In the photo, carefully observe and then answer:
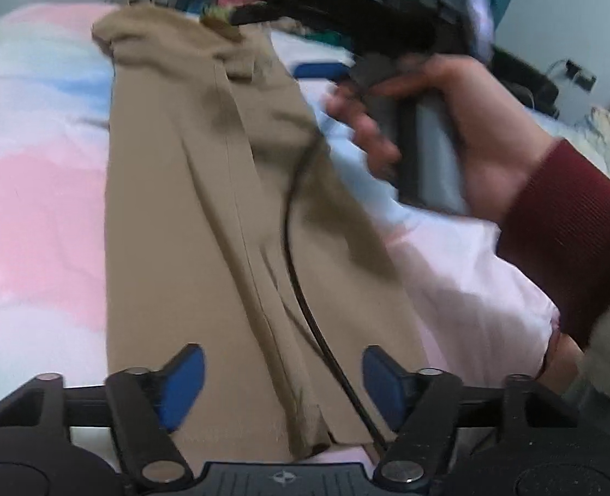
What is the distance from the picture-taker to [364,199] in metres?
0.38

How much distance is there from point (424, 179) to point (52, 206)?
0.25 meters

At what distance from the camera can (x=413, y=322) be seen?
273mm

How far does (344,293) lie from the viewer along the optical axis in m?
0.27

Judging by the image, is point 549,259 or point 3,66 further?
point 3,66

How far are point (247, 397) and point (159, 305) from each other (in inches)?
2.86

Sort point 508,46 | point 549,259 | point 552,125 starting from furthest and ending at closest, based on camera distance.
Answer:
point 508,46 > point 552,125 > point 549,259

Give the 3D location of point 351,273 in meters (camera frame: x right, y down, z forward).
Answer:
(0.033, 0.018, 0.284)

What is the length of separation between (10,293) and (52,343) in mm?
44

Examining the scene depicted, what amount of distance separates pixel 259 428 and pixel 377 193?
0.27 m

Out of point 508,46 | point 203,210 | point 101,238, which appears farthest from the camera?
point 508,46

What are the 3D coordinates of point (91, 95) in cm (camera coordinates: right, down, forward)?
(-22.3, -16.3, 36.5)

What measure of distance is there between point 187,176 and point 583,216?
27.3 cm

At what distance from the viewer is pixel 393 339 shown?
25.5 centimetres

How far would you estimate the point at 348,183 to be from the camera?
390 millimetres

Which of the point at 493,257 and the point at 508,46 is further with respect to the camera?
the point at 508,46

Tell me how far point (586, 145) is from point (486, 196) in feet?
3.70

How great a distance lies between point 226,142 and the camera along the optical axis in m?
0.34

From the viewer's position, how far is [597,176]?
0.19m

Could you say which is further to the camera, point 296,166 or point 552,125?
point 552,125

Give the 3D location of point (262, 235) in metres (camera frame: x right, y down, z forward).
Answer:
(-0.028, -0.009, 0.272)

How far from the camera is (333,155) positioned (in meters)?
0.43

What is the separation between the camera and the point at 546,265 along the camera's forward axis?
20.8 centimetres
